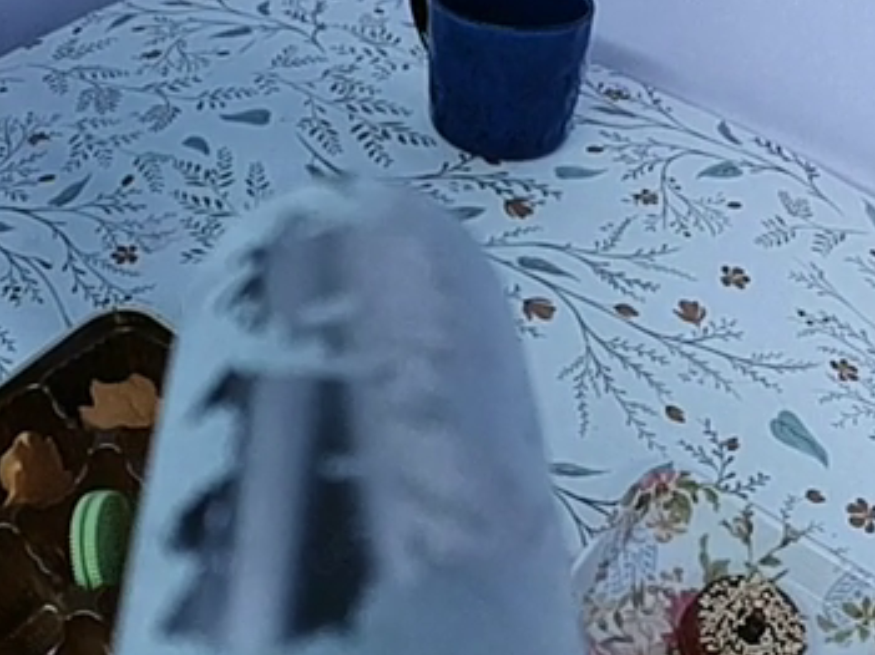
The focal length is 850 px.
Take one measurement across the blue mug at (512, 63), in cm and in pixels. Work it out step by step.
Physical size ~ 8.1 cm
Edges: (430, 63), (582, 63)
Size in pixels = 582 - 430 = 152 px
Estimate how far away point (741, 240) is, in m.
0.417
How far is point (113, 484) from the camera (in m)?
0.266
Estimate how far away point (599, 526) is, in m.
0.304
